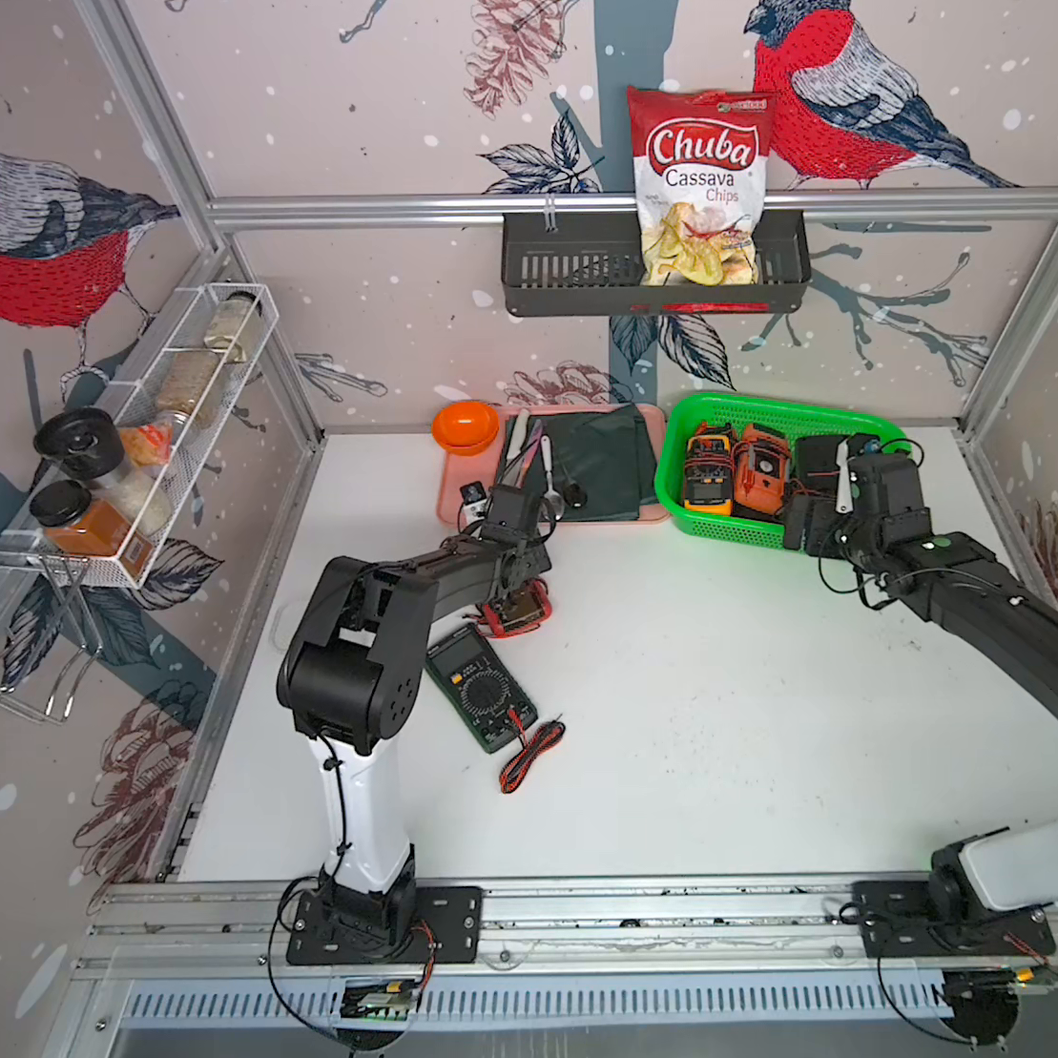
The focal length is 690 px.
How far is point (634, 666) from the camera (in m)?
0.943
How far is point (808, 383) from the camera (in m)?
1.229
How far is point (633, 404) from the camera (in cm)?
124.0
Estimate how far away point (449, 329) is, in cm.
114.1
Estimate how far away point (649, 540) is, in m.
1.085
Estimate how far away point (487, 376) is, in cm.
121.3
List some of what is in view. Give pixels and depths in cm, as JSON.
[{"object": "green-edged black multimeter", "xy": [487, 699], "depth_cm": 88.4}, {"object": "orange bowl", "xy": [461, 428], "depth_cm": 117.2}]
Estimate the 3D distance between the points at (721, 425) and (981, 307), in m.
0.459
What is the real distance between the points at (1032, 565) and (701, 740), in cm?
63.1
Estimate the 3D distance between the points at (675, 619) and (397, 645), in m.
0.521
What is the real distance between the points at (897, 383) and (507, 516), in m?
0.784
